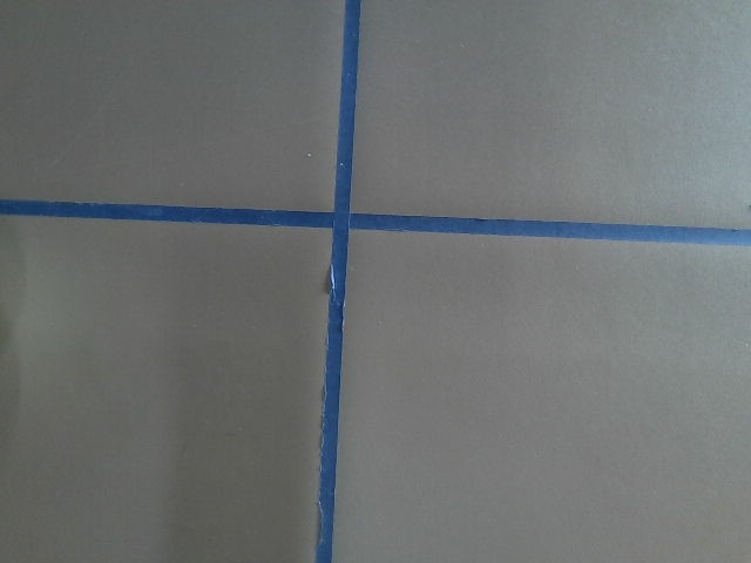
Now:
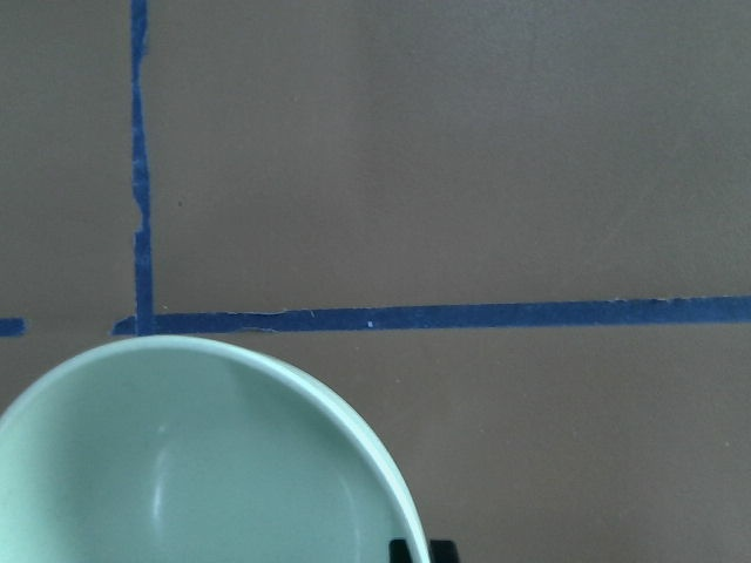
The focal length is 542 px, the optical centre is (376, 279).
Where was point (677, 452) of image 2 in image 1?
[77, 295]
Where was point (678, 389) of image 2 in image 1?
[82, 257]
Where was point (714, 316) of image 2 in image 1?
[105, 214]
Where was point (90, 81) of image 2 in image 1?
out of view
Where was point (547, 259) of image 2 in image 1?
[17, 173]
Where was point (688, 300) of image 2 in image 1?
[91, 204]
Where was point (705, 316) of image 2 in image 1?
[101, 214]
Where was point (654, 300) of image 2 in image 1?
[74, 203]
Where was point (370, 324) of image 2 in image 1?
out of view
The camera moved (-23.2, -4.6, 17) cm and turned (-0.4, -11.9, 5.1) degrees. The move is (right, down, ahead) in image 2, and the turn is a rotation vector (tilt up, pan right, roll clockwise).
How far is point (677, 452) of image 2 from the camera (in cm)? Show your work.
Same point in image 1: (77, 295)
Lens distortion: small
Corrected for the turn = (77, 295) rotated by (0.4, 11.9, -5.1) degrees = (213, 310)
Shift in x = 213 - 677 = -464 px
Pixels from centre = 213 - 376 = -163 px
Depth = (focal length * move right - pixels from centre * move ahead) / shift = (542 * (-23.2) - (-163) * 17) / (-464) = (-12574.4 - (-2771)) / (-464) = -9803.4 / (-464) = 21.1 cm
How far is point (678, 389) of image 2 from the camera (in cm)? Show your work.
Same point in image 1: (82, 257)
Lens distortion: small
Corrected for the turn = (82, 257) rotated by (0.4, 11.9, -5.1) degrees = (214, 274)
Shift in x = 214 - 678 = -464 px
Pixels from centre = 214 - 376 = -162 px
Depth = (focal length * move right - pixels from centre * move ahead) / shift = (542 * (-23.2) - (-162) * 17) / (-464) = (-12574.4 - (-2754)) / (-464) = -9820.4 / (-464) = 21.2 cm
